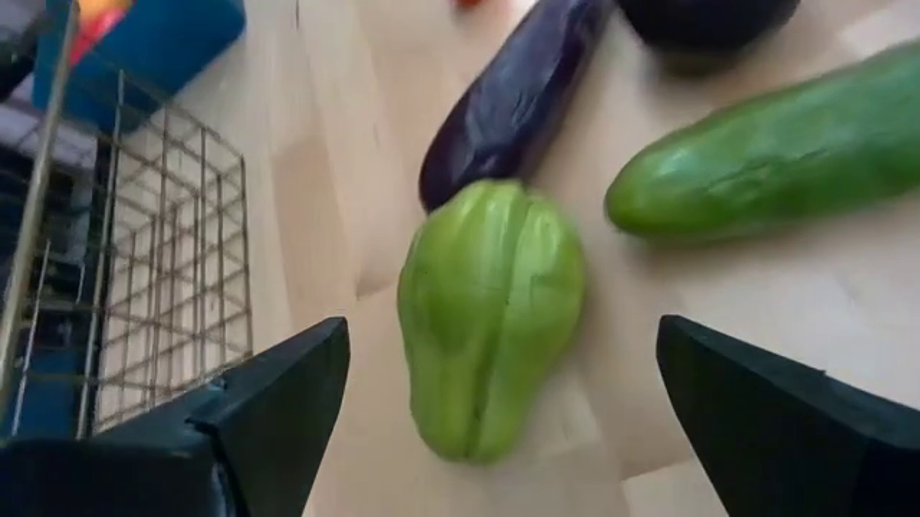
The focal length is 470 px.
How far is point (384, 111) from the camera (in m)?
0.284
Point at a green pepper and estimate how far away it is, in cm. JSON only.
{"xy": [489, 316], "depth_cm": 15.5}
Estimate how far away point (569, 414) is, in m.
0.180
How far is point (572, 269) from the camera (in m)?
0.162
